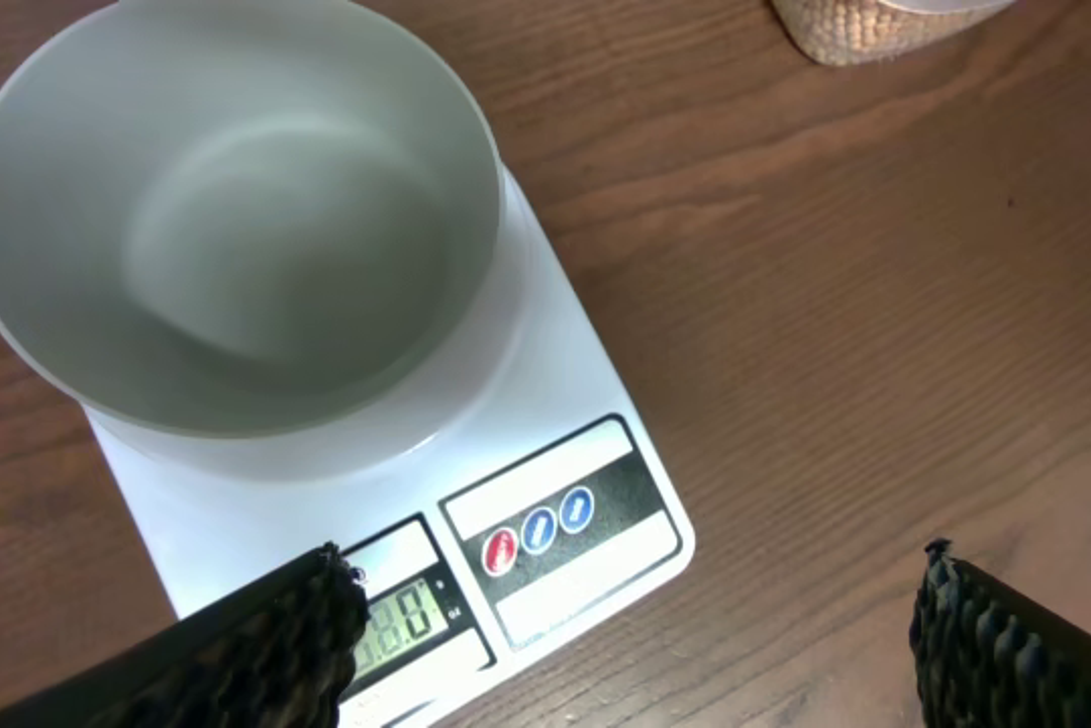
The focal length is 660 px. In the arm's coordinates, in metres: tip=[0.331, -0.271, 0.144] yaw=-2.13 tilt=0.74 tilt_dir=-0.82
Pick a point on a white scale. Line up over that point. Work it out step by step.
White scale: at (597, 577)
Where the gripper would land: (550, 559)
Offset right in the image ≈ 0.016 m
Offset up in the image ≈ -0.005 m
Image right, in the arm's axes = (cos(yaw), sin(yaw)) = (cos(-2.13), sin(-2.13)) = (-0.531, -0.848)
Image up, in the arm's axes = (-sin(yaw), cos(yaw)) = (0.848, -0.531)
Move = offset right · image right + offset up · image up = 0.016 · (-0.531, -0.848) + (-0.005) · (0.848, -0.531) = (-0.013, -0.011) m
Target = tip + move = (0.331, -0.271) + (-0.013, -0.011) = (0.318, -0.282) m
Distance to move = √((-0.013)² + (-0.011)²) = 0.017 m
Lined up before the move (within 0.02 m)? 0.017 < 0.02, so yes
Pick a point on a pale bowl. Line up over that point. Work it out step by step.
Pale bowl: at (233, 223)
Where the gripper would land: (550, 559)
Offset right in the image ≈ -0.103 m
Offset up in the image ≈ 0.098 m
Image right, in the arm's axes = (cos(yaw), sin(yaw)) = (cos(-2.13), sin(-2.13)) = (-0.531, -0.848)
Image up, in the arm's axes = (-sin(yaw), cos(yaw)) = (0.848, -0.531)
Move = offset right · image right + offset up · image up = -0.103 · (-0.531, -0.848) + 0.098 · (0.848, -0.531) = (0.138, 0.035) m
Target = tip + move = (0.331, -0.271) + (0.138, 0.035) = (0.469, -0.236) m
Distance to move = √(0.138² + 0.035²) = 0.142 m
Lined up before the move (within 0.02 m)? 0.142 ≥ 0.02, so no
